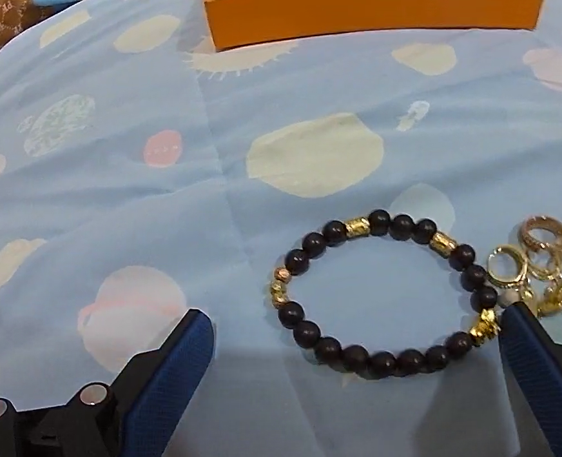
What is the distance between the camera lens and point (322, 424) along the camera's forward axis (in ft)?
0.34

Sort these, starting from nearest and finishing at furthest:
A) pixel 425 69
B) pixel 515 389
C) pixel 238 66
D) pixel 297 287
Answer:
pixel 515 389 → pixel 297 287 → pixel 425 69 → pixel 238 66

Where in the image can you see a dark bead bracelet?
(386, 296)

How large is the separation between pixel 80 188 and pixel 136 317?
75mm

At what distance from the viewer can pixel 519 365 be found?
0.09 metres

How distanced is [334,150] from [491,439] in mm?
119

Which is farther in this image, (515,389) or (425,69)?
(425,69)

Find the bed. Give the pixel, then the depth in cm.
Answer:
(96, 199), 16.3 cm

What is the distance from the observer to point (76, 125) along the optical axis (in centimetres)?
19.6

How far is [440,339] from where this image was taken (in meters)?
0.11

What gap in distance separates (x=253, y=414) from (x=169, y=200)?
8.8cm

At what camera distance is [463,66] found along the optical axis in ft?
0.57

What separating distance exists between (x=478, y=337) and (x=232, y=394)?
75mm

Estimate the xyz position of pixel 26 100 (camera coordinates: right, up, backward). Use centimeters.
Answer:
(-18.3, 8.2, -22.6)

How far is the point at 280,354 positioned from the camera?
0.12 m

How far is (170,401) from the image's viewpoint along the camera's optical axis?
0.09 m

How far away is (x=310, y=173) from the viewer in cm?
15.0

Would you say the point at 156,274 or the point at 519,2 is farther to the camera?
the point at 519,2

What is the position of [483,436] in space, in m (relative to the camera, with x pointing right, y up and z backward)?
(0.054, -0.061, -0.090)

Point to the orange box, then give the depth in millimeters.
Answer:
(373, 22), 198 millimeters
